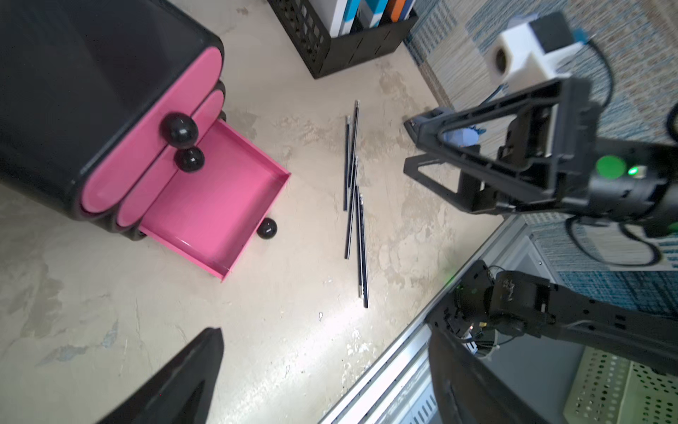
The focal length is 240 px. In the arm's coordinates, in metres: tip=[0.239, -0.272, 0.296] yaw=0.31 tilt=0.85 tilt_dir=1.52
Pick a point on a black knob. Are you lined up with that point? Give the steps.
Black knob: pixel (180, 127)
Where the gripper would land, going straight down: (259, 303)
Error right in the picture: about -0.096 m
Error up in the picture: about 0.143 m
Picture right, in the arm's axes = (cos(yaw), sin(yaw)) = (cos(0.31), sin(0.31)) = (0.952, 0.305)
Picture up, in the arm's axes = (-sin(yaw), cos(yaw)) = (-0.305, 0.952)
Move = error right * picture right + error up * picture up = -0.096 * (0.952, 0.305) + 0.143 * (-0.305, 0.952) = (-0.135, 0.107) m
Goal = tip + move = (0.239, -0.272) + (-0.135, 0.107) = (0.104, -0.165) m
Distance to move = sqrt((-0.135)^2 + 0.107^2) = 0.172 m
Lined up (within 0.02 m)? 0.172 >= 0.02, so no
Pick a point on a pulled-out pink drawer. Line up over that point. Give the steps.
Pulled-out pink drawer: pixel (208, 211)
Where the gripper would land, going straight down: (259, 303)
Error right in the picture: about -0.084 m
Error up in the picture: about 0.119 m
Picture right, in the arm's axes = (cos(yaw), sin(yaw)) = (cos(0.31), sin(0.31)) = (0.952, 0.305)
Picture up, in the arm's axes = (-sin(yaw), cos(yaw)) = (-0.305, 0.952)
Move = error right * picture right + error up * picture up = -0.084 * (0.952, 0.305) + 0.119 * (-0.305, 0.952) = (-0.116, 0.088) m
Goal = tip + move = (0.239, -0.272) + (-0.116, 0.088) = (0.123, -0.184) m
Distance to move = sqrt((-0.116)^2 + 0.088^2) = 0.146 m
Lined up already (within 0.02 m)? 0.146 >= 0.02, so no
